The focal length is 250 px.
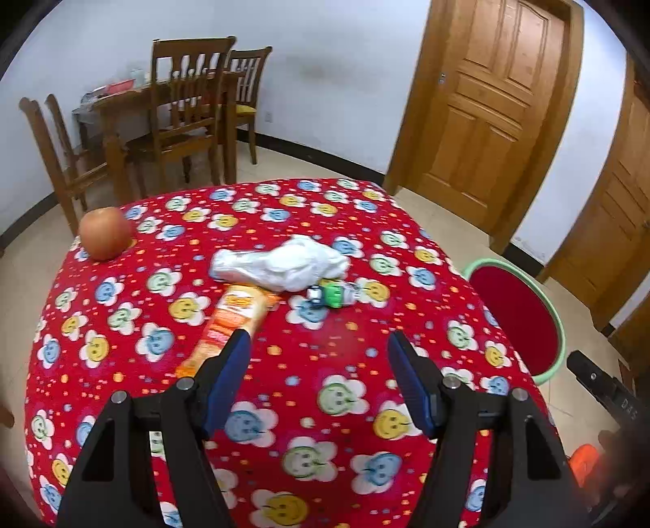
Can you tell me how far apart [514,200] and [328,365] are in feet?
5.762

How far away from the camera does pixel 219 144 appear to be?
1272mm

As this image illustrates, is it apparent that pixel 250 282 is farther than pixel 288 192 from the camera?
No

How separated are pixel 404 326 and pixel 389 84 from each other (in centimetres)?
159.1

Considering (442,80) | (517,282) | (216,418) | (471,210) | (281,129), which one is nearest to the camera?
(216,418)

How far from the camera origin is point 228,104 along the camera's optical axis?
108.2 cm

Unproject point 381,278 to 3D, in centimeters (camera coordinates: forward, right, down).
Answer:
(27.2, 6.5, 1.0)

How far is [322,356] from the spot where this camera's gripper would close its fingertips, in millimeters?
77

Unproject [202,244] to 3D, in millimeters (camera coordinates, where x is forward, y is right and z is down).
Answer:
(272, -142, -29)

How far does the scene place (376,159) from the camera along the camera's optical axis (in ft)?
5.205

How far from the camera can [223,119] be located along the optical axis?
3.751ft

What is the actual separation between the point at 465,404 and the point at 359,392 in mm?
130

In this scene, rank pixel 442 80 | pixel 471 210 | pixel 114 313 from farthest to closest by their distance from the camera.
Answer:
pixel 471 210
pixel 442 80
pixel 114 313

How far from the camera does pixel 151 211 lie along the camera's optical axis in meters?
0.305

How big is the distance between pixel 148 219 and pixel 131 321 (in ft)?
0.583

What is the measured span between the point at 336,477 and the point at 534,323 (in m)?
0.469

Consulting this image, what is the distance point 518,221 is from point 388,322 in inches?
62.19

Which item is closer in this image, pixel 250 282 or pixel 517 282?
pixel 250 282

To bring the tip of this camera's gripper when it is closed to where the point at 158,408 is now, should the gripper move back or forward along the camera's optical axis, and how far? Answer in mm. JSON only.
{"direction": "back", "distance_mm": 70}

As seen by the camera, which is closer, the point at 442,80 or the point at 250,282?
the point at 250,282

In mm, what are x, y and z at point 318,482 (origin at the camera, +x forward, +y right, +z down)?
(123, -2, 143)

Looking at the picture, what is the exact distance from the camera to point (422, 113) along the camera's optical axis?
1315 millimetres

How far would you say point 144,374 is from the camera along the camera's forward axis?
154 millimetres

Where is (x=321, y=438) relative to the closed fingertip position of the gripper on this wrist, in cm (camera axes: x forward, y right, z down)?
(1.6, 0.0, 8.4)

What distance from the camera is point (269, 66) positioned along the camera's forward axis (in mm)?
1490

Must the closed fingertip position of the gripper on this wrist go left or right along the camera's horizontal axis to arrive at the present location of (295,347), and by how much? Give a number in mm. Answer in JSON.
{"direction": "left", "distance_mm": 22}

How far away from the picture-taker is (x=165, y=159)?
34.48 inches
